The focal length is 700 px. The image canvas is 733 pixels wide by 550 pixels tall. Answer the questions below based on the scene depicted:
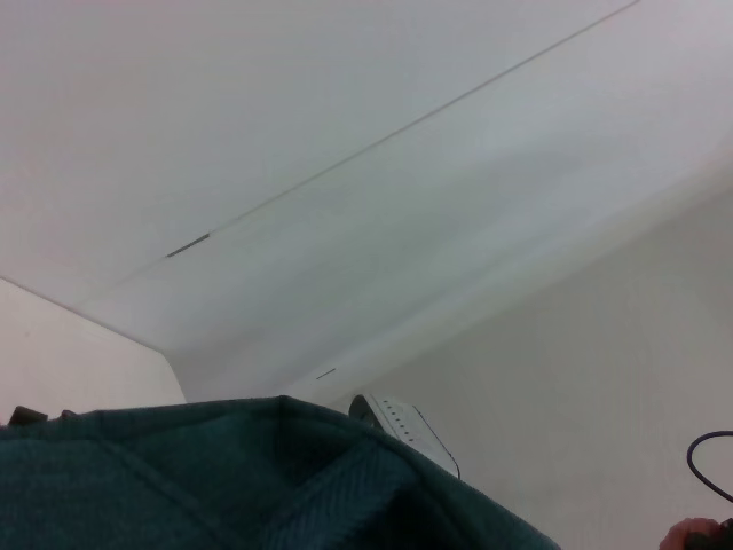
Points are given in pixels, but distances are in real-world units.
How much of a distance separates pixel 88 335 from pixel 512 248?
665mm

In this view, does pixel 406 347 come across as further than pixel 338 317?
Yes

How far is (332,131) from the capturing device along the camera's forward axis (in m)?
0.562

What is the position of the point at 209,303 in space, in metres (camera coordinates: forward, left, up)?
(0.756, 0.163, -0.027)

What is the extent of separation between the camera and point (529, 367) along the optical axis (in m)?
1.451

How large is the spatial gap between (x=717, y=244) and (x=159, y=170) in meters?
1.254

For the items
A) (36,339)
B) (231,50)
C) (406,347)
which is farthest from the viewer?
(406,347)

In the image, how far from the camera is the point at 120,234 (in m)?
0.561

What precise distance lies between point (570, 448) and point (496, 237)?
625 millimetres

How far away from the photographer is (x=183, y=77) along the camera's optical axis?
0.434m

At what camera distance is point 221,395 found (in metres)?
1.086

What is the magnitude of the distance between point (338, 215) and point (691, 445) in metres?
1.011

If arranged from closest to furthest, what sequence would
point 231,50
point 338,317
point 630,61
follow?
1. point 231,50
2. point 630,61
3. point 338,317

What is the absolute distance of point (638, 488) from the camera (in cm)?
139.3

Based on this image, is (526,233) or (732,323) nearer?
(526,233)

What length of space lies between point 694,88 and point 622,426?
78.5 centimetres

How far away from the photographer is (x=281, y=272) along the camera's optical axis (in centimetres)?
76.9

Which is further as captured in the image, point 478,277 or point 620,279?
point 620,279

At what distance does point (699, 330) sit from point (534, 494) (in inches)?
18.27

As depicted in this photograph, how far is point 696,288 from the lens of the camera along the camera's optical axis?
4.630ft

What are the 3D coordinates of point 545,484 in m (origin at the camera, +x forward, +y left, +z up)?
(1.423, -0.377, -0.418)

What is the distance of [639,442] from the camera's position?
139.8 cm

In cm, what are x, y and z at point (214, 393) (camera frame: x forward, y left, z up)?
(105.6, 21.8, -17.5)
